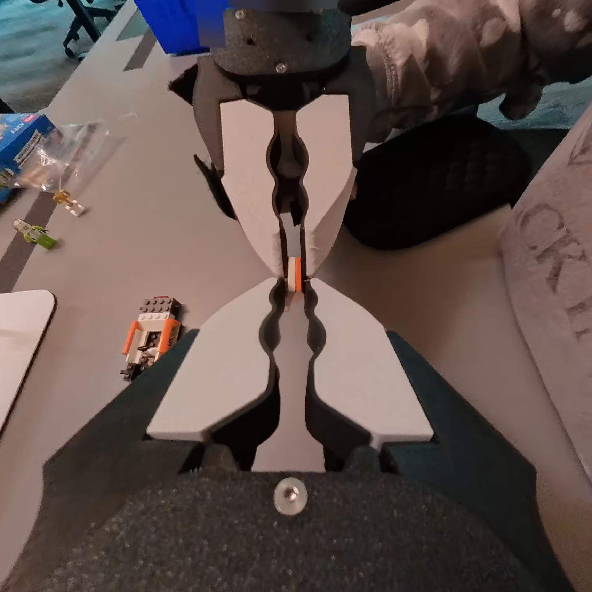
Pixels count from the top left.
Prompt: What's the distance from my viewpoint to the spot at pixel (72, 82)?
Response: 62.9 centimetres.

Prompt: Can you tell how far the grey table seen at (135, 222) is from the camera?
Response: 36.2 centimetres.

Prompt: what depth is the spot at pixel (492, 305) at
Response: 23.0 centimetres.

Prompt: the depth at the spot at pixel (268, 302)?
Response: 10.8 centimetres.

Prompt: Can you estimate how far the spot at pixel (72, 82) is from the grey table seen at (135, 222)?
Response: 54.1 centimetres.

